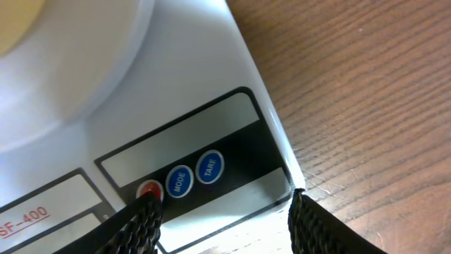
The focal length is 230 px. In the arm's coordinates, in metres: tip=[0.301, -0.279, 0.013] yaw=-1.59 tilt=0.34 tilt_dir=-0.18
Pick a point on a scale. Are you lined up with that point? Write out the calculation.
Scale: pixel (174, 133)
Going straight down, the gripper lands at: (224, 203)
Error right in the picture ≈ -0.021 m
Error up in the picture ≈ 0.032 m
Picture right, in the arm's axes = (cos(yaw), sin(yaw)) = (cos(-1.59), sin(-1.59)) = (-0.019, -1.000)
Picture up, in the arm's axes = (-sin(yaw), cos(yaw)) = (1.000, -0.019)
Move = error right * picture right + error up * picture up = -0.021 * (-0.019, -1.000) + 0.032 * (1.000, -0.019) = (0.032, 0.020) m
New position = tip + move = (0.301, -0.279) + (0.032, 0.020) = (0.333, -0.259) m
Distance to move = sqrt(0.032^2 + 0.020^2) = 0.038 m
Lined up (within 0.02 m)? 0.038 >= 0.02, so no
